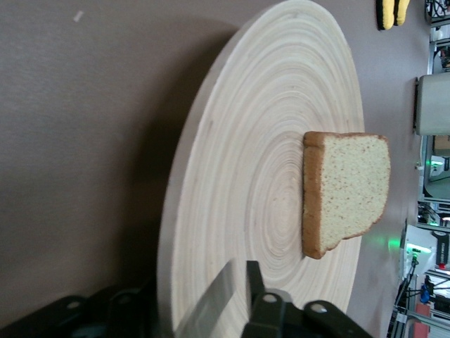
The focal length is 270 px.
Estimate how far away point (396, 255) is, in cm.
95.9
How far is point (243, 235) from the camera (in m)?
0.178
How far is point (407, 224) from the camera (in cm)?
119.6
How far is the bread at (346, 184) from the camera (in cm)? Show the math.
Physical size ≈ 10.4 cm
Endpoints: (345, 238), (347, 133)
Apparent size = √((347 - 345)² + (238 - 133)²) = 105 px
Depth = focal length · physical size / apparent size = 270 · 10.4 / 105 = 26.7 cm
